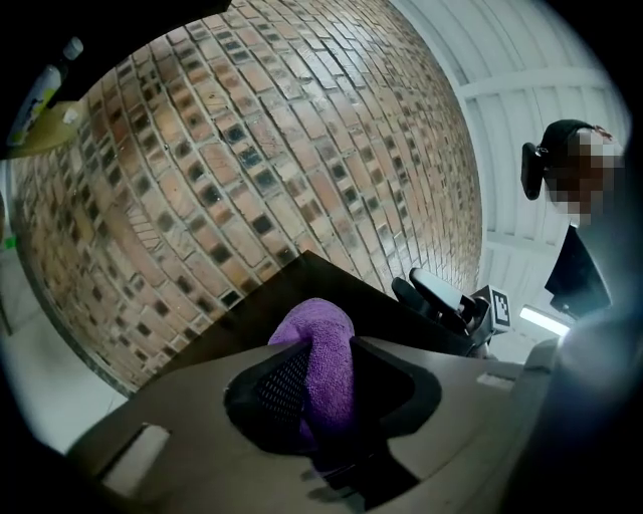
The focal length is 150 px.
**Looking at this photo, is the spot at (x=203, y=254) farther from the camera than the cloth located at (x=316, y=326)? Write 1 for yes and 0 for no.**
1

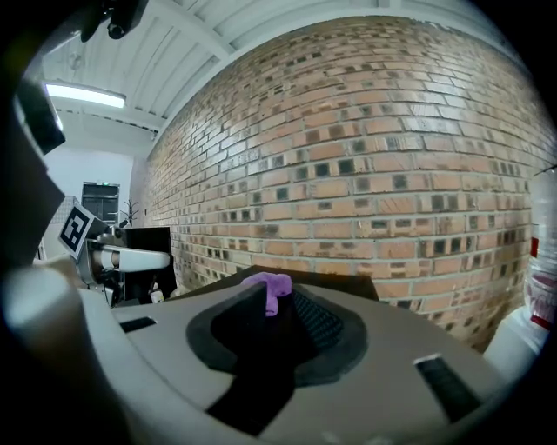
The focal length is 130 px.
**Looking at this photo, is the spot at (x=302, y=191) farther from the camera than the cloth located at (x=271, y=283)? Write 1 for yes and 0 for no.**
1

